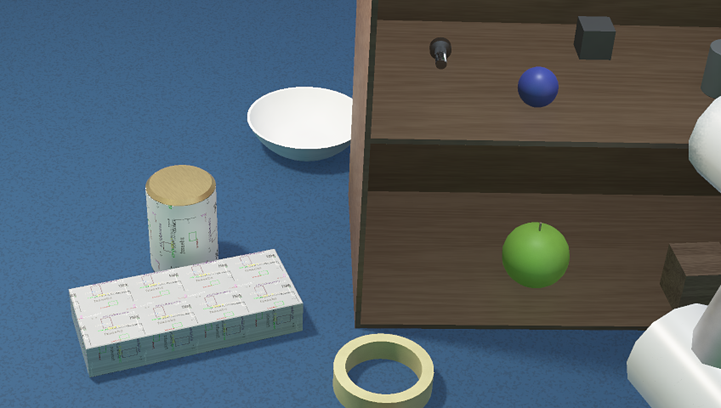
the can at pixel (181, 217) width across:
0.2 feet
the can at pixel (181, 217) max extent:
0.4 feet
